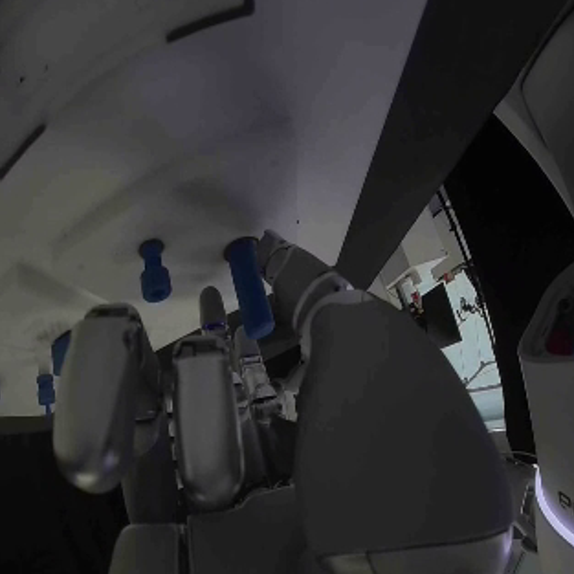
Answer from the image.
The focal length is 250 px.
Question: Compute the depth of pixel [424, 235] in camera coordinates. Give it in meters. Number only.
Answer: 1.512

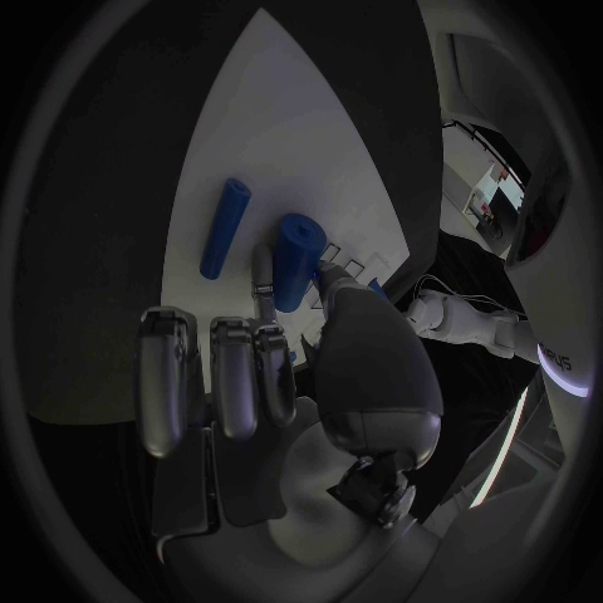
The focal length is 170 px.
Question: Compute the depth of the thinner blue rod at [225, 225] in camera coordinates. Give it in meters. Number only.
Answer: 0.080

